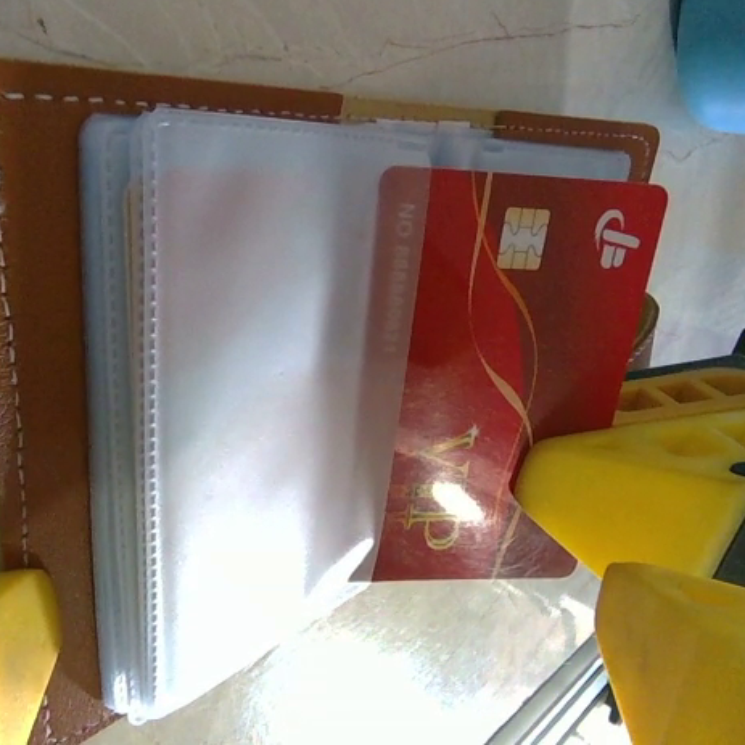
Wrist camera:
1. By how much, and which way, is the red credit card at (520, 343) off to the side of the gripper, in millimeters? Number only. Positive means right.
38
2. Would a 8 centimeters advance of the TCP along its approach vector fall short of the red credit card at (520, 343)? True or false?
False.
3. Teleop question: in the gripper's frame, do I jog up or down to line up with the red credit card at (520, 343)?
up
